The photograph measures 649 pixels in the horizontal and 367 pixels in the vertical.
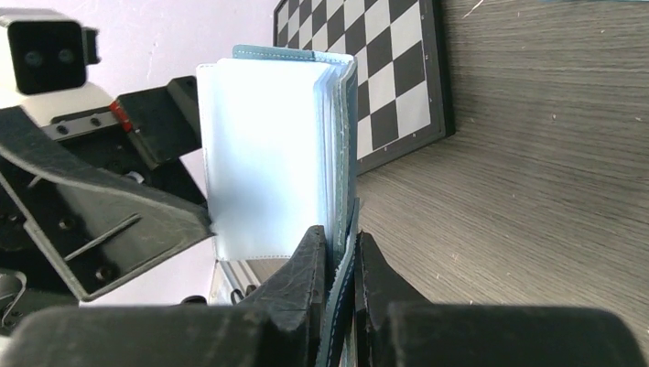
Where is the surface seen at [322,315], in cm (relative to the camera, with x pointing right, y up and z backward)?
(0.0, -3.2, -9.7)

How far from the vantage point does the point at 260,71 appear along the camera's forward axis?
0.510 feet

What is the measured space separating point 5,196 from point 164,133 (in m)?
0.105

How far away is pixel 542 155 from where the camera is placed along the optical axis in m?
0.229

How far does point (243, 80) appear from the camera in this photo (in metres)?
0.158

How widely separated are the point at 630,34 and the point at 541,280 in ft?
0.458

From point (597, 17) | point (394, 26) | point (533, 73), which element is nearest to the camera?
point (597, 17)

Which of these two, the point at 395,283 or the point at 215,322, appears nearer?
the point at 215,322

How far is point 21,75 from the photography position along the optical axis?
0.229 meters

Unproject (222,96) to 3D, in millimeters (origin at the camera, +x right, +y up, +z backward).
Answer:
(-40, 34, -161)

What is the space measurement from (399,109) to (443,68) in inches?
1.89

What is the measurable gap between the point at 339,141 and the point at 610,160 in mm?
155

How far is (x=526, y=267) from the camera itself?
22.8cm

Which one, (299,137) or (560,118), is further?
(560,118)

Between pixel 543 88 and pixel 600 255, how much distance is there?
4.09 inches

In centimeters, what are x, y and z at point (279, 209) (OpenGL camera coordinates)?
(-1.9, -1.1, -16.9)

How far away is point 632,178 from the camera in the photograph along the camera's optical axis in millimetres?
185

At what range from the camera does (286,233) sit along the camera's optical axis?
17.1cm

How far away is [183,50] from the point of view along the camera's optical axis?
2.176 ft

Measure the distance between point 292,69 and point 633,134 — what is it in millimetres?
171

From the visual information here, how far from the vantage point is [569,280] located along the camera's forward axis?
206 millimetres

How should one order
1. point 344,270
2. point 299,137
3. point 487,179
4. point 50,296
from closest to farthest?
point 344,270 < point 299,137 < point 487,179 < point 50,296

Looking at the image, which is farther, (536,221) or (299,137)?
(536,221)
